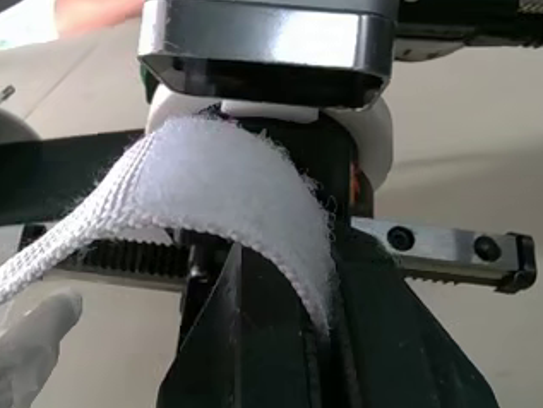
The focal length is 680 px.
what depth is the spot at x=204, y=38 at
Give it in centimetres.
Its depth is about 9.9 cm.
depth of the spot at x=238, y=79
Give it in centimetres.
Its depth is about 10.3 cm.
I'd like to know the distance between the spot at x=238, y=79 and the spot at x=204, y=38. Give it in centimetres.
0.8 cm
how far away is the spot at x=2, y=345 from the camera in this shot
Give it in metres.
The spot at x=2, y=345 sits about 0.095 m away.
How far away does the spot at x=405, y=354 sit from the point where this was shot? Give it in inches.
The depth is 2.6 in.
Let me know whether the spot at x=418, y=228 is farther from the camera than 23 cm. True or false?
false
